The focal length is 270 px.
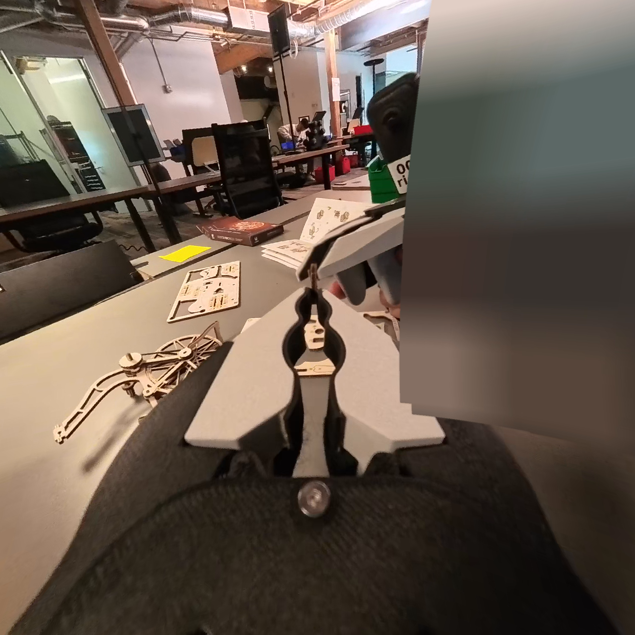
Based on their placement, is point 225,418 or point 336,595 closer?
point 336,595

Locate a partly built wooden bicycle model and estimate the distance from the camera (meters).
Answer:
[161,364], 0.239 meters

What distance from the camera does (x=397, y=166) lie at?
23.4 centimetres

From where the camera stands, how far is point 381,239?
0.507ft

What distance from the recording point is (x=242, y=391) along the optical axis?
0.250ft

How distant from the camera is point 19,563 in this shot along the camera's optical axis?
5.67 inches

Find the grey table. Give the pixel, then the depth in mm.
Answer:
[69, 360], 295 mm

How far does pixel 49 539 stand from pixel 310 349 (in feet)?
0.665

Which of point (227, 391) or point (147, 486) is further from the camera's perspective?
point (227, 391)

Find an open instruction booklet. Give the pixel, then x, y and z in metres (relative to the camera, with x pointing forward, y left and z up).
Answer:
[309,233], at (0.514, 0.016, 0.162)

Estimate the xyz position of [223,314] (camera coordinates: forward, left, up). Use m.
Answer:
(0.334, 0.118, 0.004)

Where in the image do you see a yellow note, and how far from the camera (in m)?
(183, 254), 0.560 m

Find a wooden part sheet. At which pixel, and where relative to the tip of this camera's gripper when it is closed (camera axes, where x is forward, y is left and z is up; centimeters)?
(206, 295), offset (22.7, 15.8, 1.6)

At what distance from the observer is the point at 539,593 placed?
0.040 meters

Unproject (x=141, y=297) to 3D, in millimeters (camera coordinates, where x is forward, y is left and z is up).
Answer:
(410, 272, 31)

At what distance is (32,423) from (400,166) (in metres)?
0.385

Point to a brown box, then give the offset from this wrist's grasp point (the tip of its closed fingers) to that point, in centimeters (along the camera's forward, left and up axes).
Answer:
(240, 231), offset (41.6, 16.4, 16.8)

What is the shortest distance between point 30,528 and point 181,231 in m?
4.163

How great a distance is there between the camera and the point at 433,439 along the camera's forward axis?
0.065 m

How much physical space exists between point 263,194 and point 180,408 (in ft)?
8.117

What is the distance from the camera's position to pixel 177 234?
87.94 inches

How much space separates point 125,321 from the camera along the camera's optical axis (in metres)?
0.354

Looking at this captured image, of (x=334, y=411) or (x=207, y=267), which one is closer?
(x=334, y=411)
